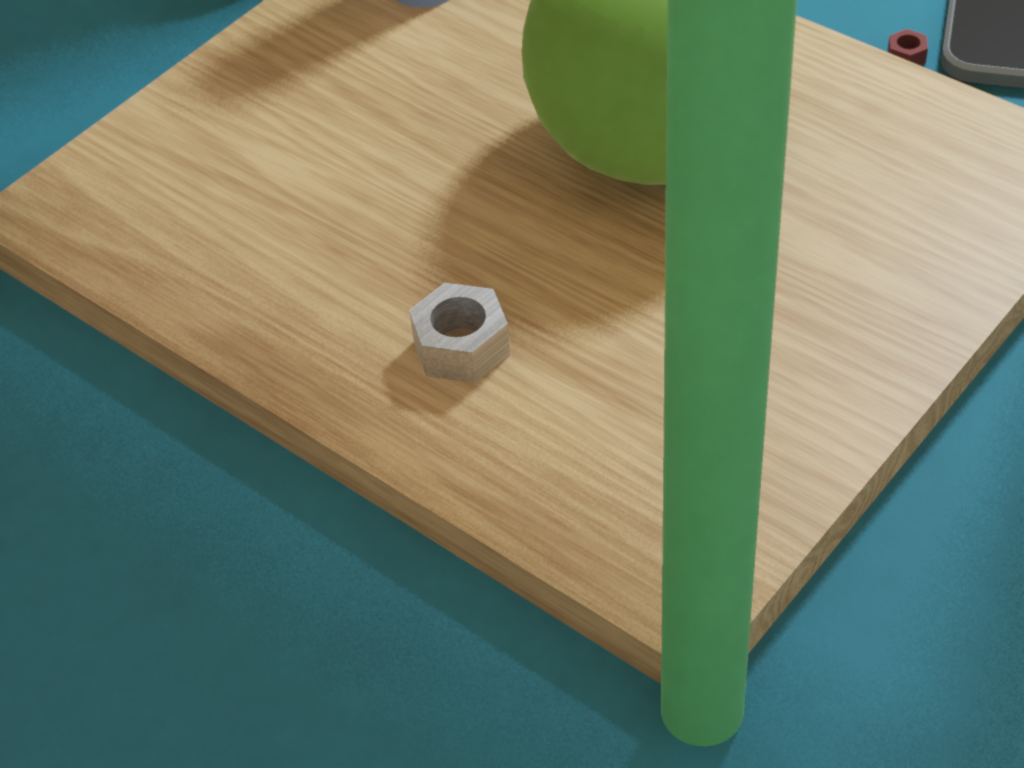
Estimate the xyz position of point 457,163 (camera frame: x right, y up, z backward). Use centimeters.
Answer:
(-1.8, 7.2, -58.5)

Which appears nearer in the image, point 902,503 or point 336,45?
point 902,503

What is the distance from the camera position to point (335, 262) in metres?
0.558

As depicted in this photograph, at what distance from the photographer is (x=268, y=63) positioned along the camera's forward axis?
0.626 m

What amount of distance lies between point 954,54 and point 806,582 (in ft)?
0.737

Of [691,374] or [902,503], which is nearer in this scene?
[691,374]

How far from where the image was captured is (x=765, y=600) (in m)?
0.465

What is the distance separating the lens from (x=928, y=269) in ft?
1.776

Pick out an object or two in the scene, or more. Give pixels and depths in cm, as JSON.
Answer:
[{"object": "nut", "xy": [909, 46], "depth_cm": 63.2}]

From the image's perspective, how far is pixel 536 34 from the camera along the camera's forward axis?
1.767 ft

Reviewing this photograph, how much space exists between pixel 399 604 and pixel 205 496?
7.0 cm

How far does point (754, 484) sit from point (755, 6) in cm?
12.7

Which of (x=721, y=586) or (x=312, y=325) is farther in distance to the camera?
(x=312, y=325)

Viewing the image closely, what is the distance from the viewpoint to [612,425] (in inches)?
19.99

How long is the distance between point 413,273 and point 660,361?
8.4 centimetres

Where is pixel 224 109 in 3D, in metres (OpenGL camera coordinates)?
(-0.098, 0.093, -0.610)

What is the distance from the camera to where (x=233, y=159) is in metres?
0.593

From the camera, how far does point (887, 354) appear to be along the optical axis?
1.704 ft
